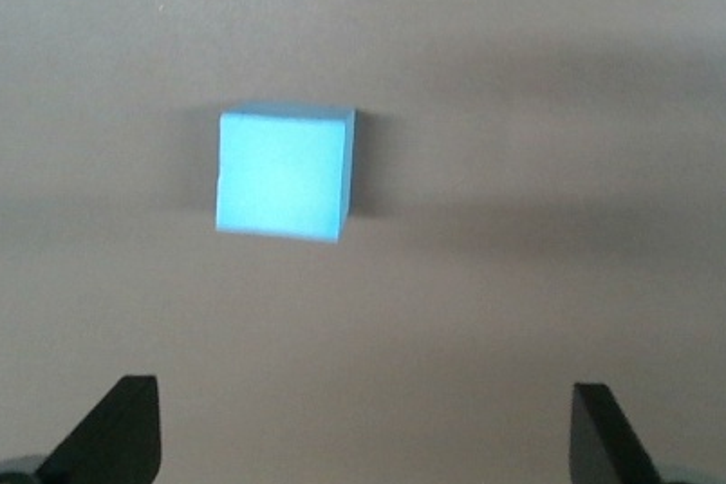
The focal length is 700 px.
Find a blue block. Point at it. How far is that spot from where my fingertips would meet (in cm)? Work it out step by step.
Where the fingertips would meet: pixel (366, 422), depth ≈ 16.4 cm
Blue block: pixel (286, 154), depth ≈ 33.6 cm
Forward = object depth − fingertip depth = 33.6 − 16.4 = 17.2 cm
Right of the fingertips ≈ -4.9 cm
Down from the fingertips ≈ -6.4 cm
Distance = √(forward² + right² + down²) = √(17.2² + (-4.9)² + (-6.4)²) = 19.0 cm
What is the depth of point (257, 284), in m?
0.411
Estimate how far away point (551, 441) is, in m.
0.428
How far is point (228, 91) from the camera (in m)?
0.391
